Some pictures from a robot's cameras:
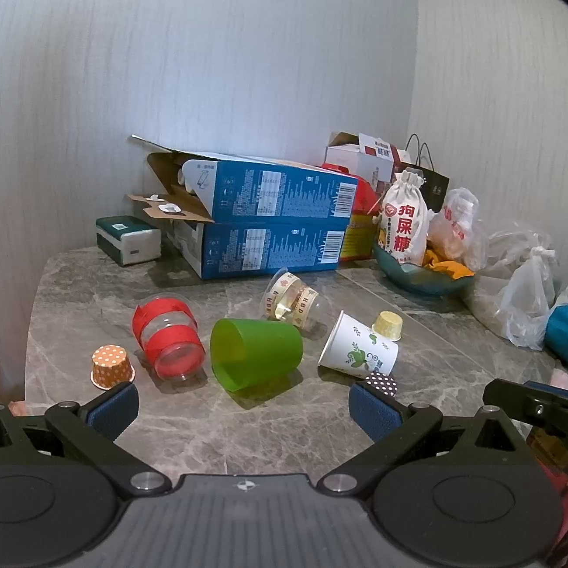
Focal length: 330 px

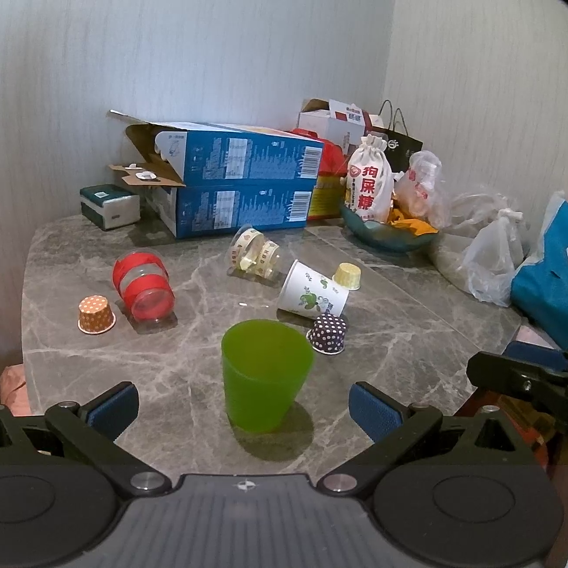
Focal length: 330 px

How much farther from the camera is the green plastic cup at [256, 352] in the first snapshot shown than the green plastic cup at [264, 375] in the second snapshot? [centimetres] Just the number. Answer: 6.1
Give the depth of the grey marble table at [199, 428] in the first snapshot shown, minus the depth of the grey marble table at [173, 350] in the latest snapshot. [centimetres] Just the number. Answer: -7.2
